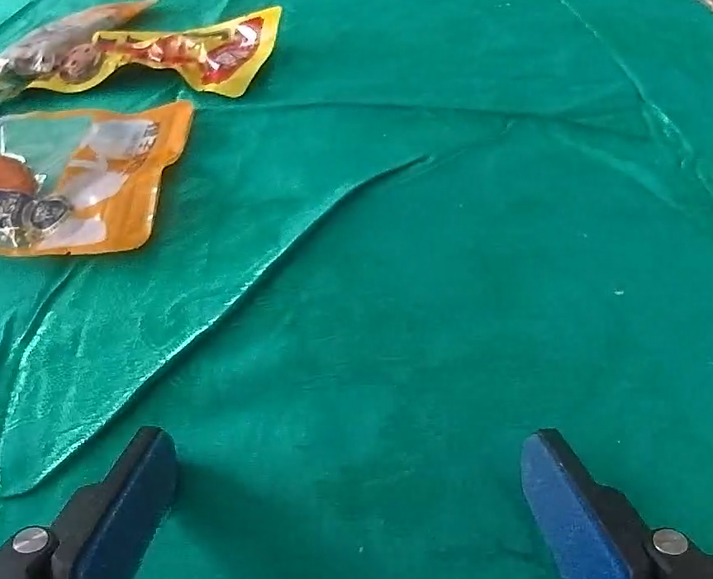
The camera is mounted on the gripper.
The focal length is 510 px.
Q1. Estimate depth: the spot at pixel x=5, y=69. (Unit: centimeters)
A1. Depth: 22.4 centimeters.

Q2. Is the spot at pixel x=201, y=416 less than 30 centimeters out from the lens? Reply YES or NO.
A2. YES.

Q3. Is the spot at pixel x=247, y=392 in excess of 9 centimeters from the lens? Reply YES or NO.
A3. YES.

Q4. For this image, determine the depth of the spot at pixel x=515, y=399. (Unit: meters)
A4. Looks like 0.123 meters.

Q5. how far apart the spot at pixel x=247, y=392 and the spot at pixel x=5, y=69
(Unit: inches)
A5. Somewhere around 10.1 inches.

